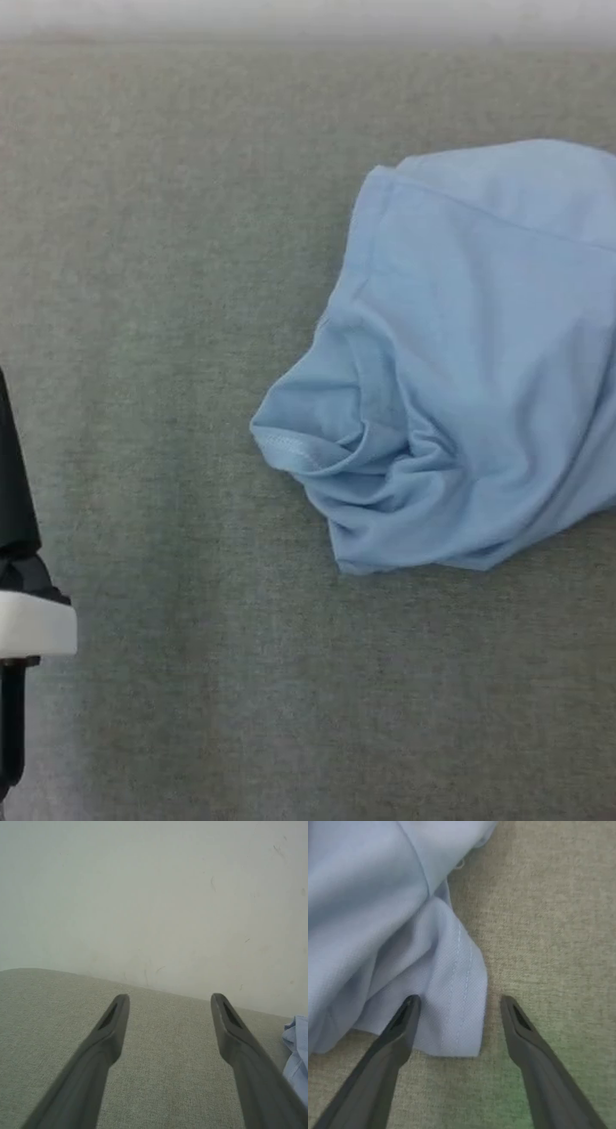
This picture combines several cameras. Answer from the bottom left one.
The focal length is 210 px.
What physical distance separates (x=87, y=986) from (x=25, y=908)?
308 millimetres

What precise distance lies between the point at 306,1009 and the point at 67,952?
681mm

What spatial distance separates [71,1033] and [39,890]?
0.410 m

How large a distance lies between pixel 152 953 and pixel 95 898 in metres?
0.192

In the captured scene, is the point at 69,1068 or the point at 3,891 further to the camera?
the point at 3,891

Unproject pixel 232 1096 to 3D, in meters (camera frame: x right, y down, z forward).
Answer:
(0.086, 0.135, 0.227)

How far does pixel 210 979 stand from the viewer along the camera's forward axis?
562mm

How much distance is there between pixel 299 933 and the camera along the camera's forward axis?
0.469 meters

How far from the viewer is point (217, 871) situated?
445mm

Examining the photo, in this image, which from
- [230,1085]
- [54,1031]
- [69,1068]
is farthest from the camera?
[54,1031]

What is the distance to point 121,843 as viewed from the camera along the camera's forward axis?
17.98 inches

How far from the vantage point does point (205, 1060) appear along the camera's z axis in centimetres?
27.2

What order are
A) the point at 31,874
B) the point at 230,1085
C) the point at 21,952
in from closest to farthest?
the point at 230,1085 < the point at 31,874 < the point at 21,952

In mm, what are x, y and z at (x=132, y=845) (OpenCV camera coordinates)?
(-46, -280, 455)

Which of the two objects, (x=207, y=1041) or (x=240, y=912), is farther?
(x=240, y=912)

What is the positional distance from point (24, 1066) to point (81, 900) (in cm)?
40.1

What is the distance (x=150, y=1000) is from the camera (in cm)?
39.8

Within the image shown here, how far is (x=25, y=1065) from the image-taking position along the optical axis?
9.56 inches

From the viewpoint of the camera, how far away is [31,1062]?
24.7cm

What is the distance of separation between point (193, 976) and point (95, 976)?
275 mm

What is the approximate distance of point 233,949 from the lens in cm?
51.4

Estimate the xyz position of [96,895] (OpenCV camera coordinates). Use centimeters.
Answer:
(-13.6, -19.0, 51.7)
